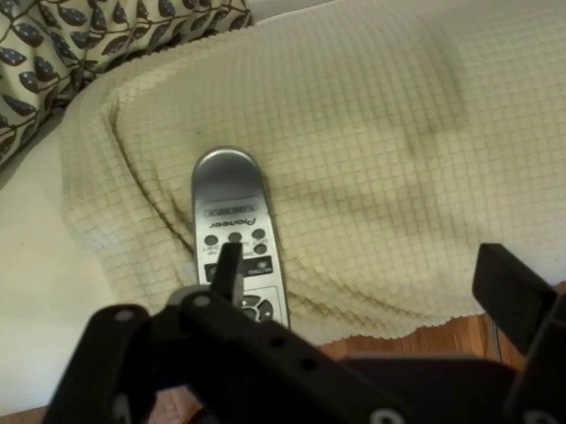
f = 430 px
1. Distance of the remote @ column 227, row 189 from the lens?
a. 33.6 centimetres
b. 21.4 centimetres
b. 21.4 centimetres
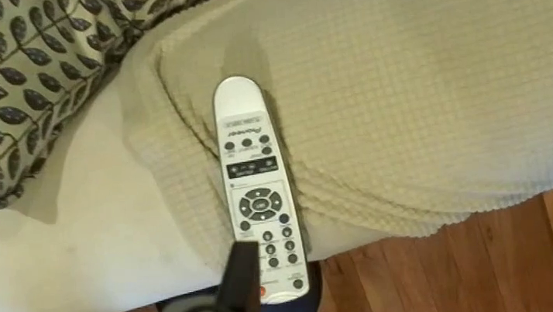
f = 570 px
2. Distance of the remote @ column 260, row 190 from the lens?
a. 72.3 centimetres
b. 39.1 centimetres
b. 39.1 centimetres
